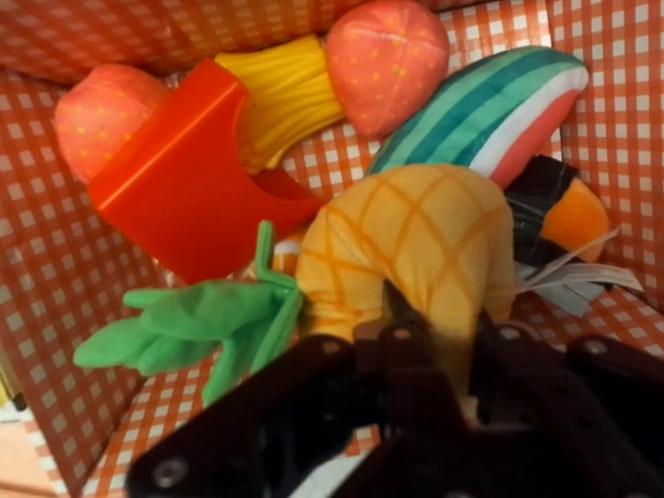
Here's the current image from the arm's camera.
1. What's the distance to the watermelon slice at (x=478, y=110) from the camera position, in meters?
0.188
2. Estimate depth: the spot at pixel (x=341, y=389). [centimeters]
11.8
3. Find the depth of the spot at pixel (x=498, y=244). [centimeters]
15.6
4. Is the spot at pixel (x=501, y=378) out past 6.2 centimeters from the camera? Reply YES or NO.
YES
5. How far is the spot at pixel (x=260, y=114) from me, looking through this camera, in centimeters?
20.9
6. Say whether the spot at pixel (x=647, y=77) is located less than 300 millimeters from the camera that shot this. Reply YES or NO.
YES
